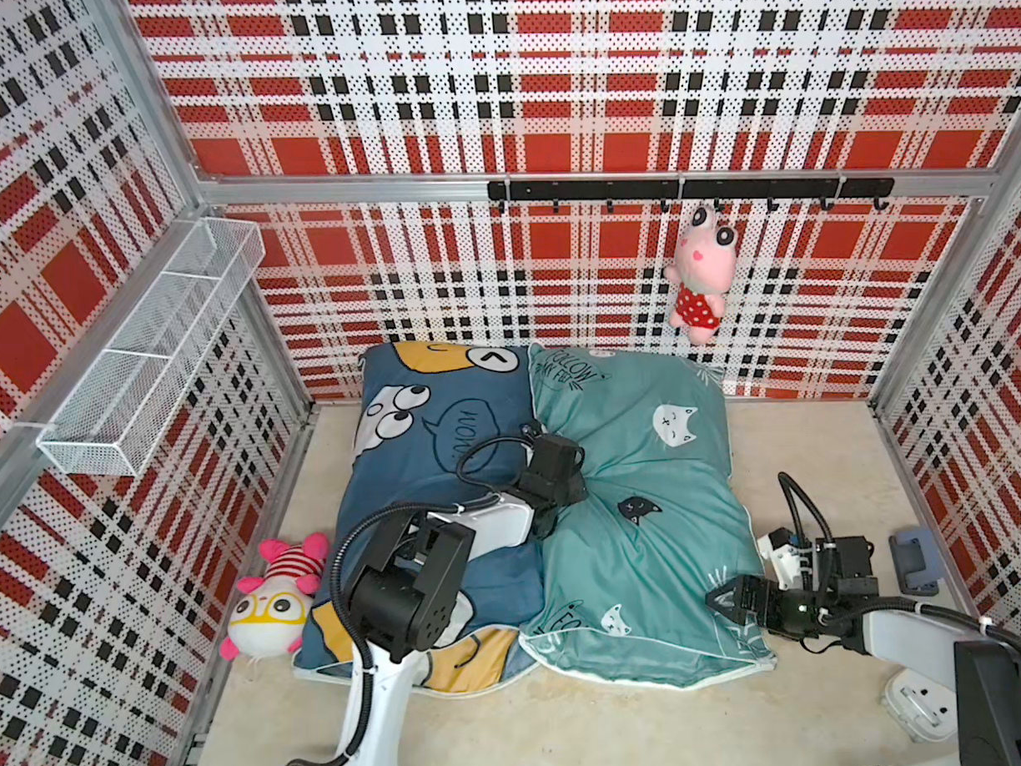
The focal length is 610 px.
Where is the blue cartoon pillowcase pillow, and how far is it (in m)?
(436, 422), 0.997 m
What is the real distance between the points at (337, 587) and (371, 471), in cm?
43.6
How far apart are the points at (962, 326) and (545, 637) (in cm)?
85.9
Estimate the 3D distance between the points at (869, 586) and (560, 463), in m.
0.42
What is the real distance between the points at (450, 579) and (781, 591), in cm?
48.5
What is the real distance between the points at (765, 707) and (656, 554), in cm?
26.1
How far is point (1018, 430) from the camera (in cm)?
90.5
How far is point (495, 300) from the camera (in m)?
1.11
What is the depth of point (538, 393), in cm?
112.7
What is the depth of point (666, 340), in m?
1.20
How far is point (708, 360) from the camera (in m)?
1.23
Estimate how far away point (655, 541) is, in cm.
91.8
